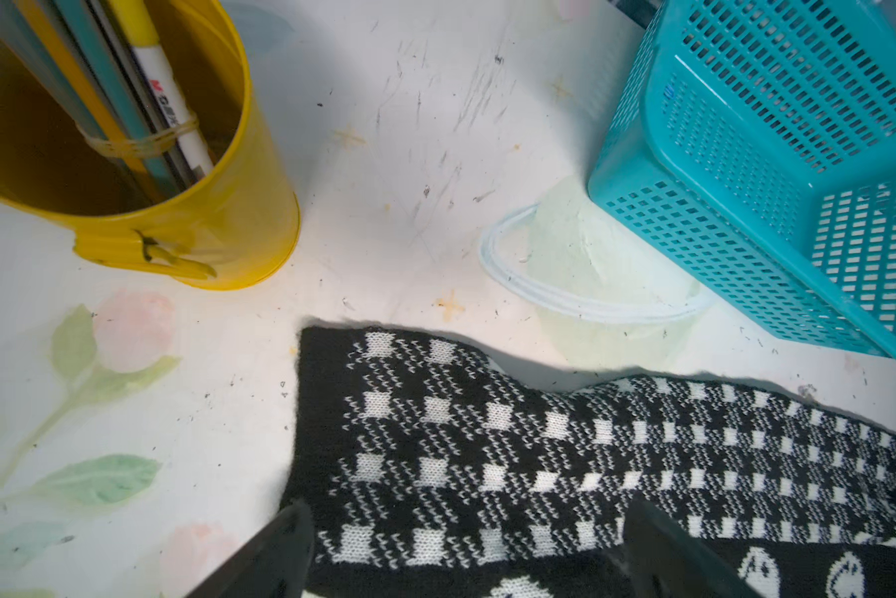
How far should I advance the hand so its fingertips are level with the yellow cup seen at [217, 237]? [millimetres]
About 81 mm along the axis.
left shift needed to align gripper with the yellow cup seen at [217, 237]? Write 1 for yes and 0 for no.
1
